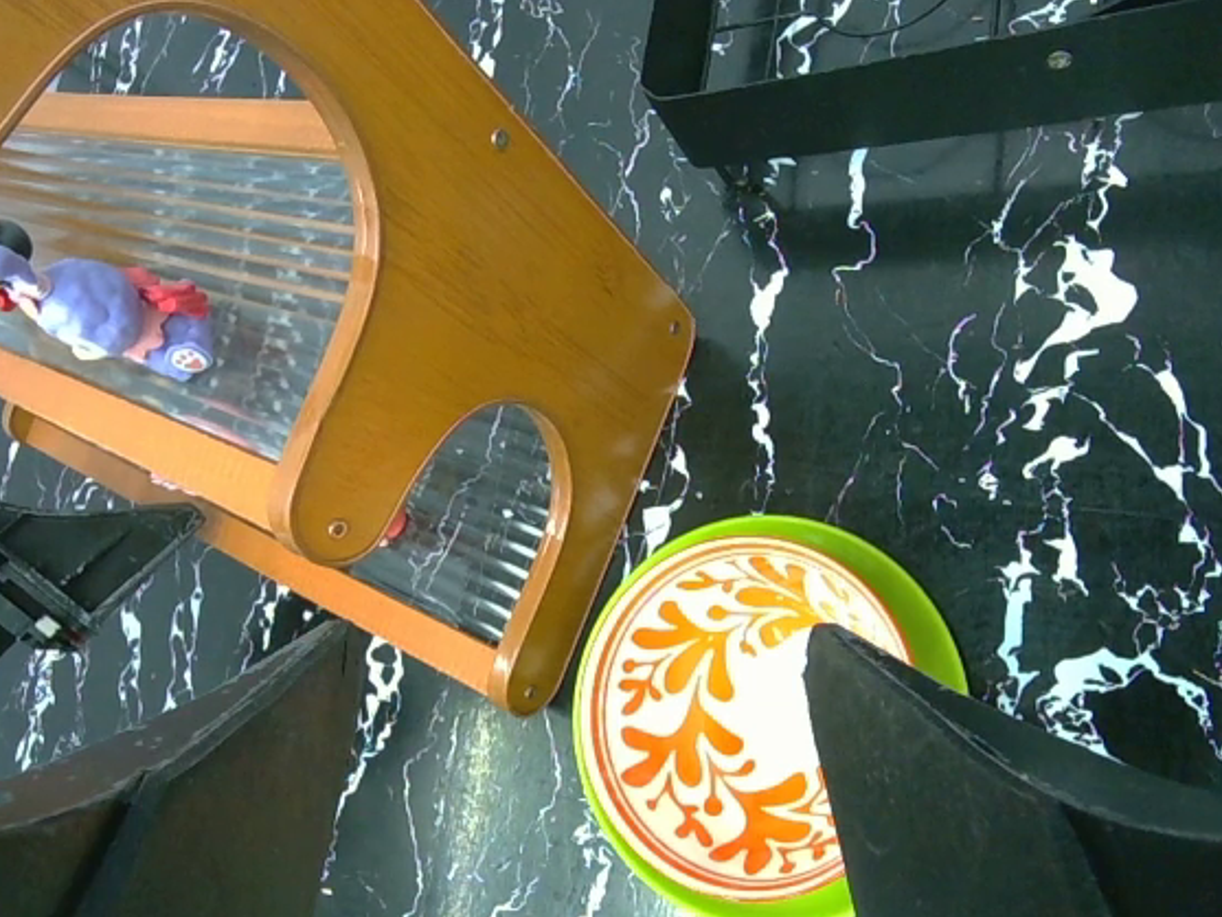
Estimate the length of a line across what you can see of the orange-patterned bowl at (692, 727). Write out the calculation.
Real span ≈ 14.7 cm
Edges: (663, 894), (842, 533)
Span in pixels = √((842 − 663)² + (894 − 533)²) = 403 px
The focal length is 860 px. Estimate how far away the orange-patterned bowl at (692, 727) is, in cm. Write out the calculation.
Depth = focal length × real span ÷ span in pixels = 860 × 14.7 ÷ 403 = 31.4 cm
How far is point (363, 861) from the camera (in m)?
0.41
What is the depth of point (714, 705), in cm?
32.3
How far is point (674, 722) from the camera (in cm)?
32.1
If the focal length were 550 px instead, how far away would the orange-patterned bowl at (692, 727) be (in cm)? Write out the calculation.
Depth = focal length × real span ÷ span in pixels = 550 × 14.7 ÷ 403 = 20.1 cm
